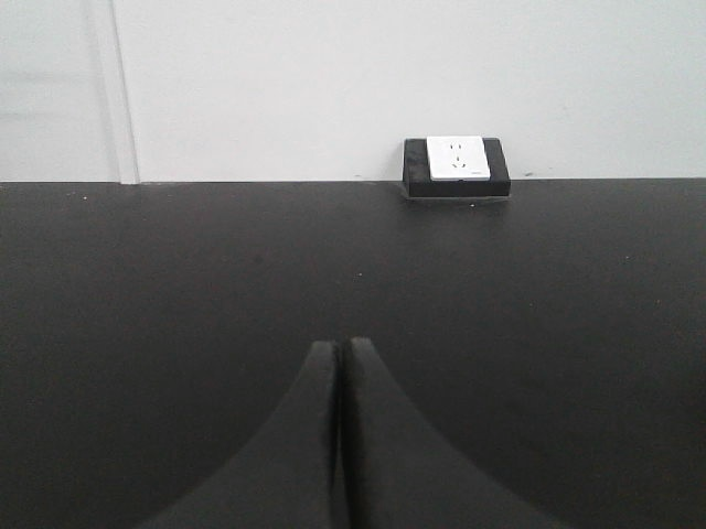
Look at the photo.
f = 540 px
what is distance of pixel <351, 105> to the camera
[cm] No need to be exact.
84 centimetres
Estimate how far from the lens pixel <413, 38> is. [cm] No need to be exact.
80 centimetres
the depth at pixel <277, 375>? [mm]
389 millimetres
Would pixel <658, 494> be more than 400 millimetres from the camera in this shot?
no
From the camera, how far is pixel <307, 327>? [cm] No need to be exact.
45 centimetres
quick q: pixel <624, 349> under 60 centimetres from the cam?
yes
